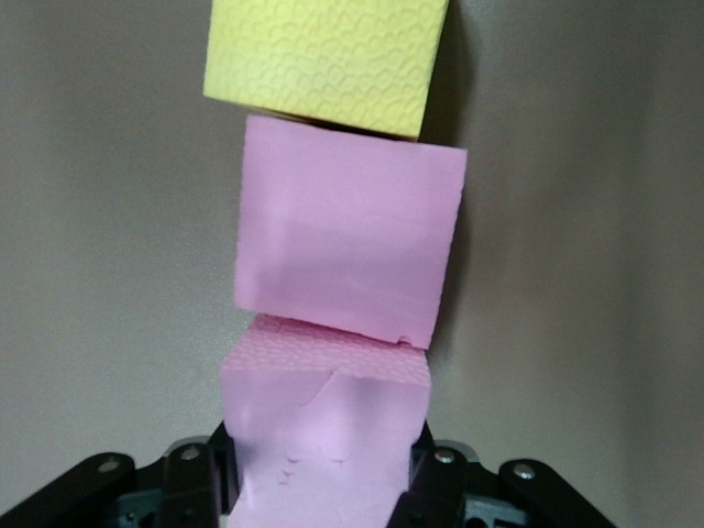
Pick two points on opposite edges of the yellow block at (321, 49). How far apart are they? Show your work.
True size ≈ 6.0 cm
Endpoints: (209, 29), (432, 70)
Size in pixels = sqrt((432 - 209)^2 + (70 - 29)^2) = 227 px
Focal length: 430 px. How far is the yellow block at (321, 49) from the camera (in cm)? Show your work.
Depth = focal length * true size / size in pixels = 430 * 6.0 / 227 = 11.4 cm
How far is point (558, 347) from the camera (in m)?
0.196
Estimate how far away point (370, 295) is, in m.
0.128
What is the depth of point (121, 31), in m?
0.165
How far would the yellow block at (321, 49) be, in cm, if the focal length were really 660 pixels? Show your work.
Depth = focal length * true size / size in pixels = 660 * 6.0 / 227 = 17.4 cm
